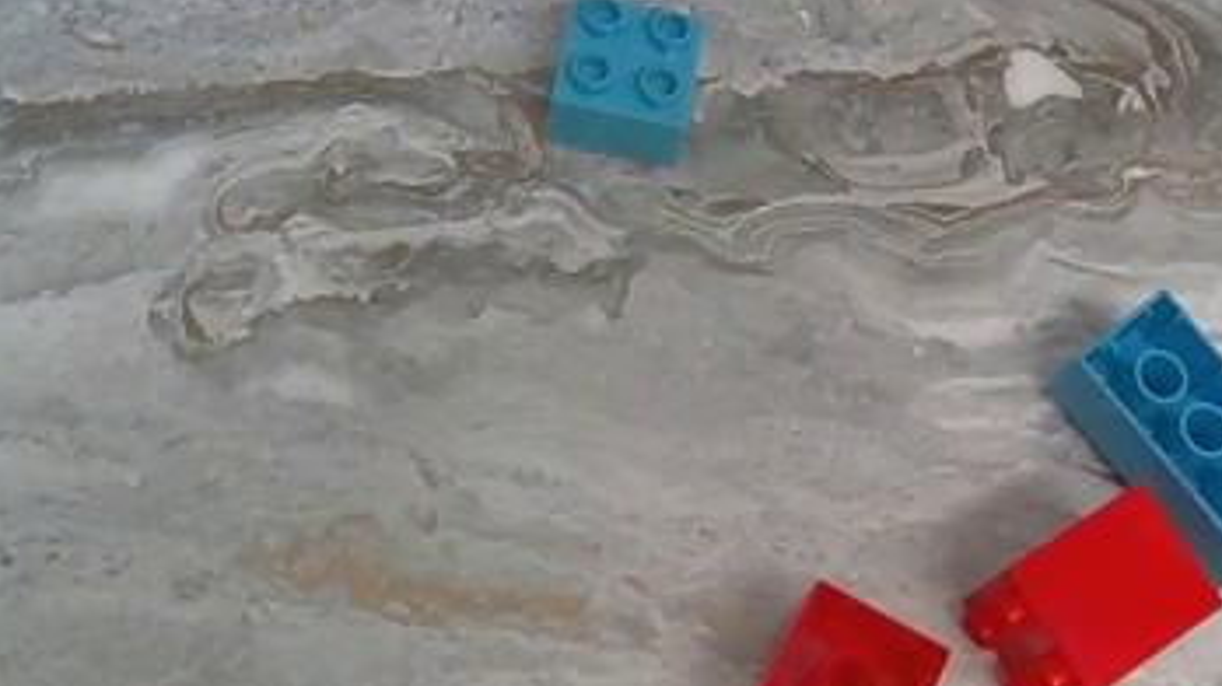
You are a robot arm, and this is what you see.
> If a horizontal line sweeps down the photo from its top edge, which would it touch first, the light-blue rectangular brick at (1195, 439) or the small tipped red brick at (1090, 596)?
the light-blue rectangular brick
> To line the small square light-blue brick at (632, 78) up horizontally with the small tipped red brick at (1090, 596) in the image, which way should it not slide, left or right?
left
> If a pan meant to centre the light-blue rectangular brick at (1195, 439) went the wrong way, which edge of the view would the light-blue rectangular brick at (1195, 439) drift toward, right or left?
right
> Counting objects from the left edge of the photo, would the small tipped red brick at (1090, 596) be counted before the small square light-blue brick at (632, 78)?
no
